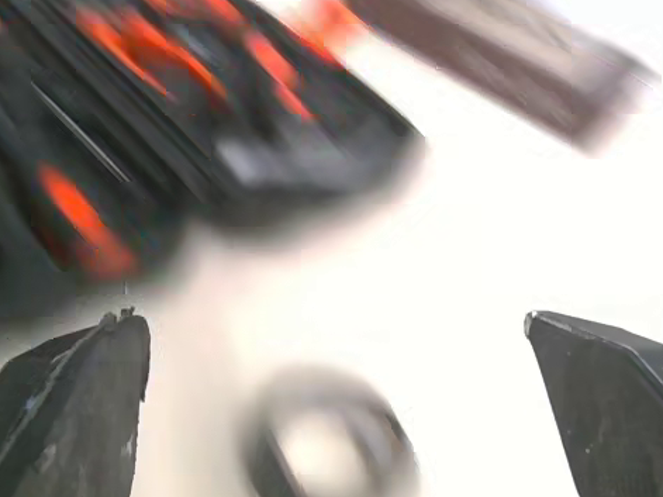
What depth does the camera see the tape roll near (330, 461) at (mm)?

That's 191 mm.

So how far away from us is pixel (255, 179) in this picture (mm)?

Looks like 256 mm.

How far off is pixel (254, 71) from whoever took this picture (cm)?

33.0 cm.

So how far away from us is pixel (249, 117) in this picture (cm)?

That's 29.1 cm.

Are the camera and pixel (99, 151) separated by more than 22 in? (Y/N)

N

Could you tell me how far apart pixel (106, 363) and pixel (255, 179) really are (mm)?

About 187 mm apart.

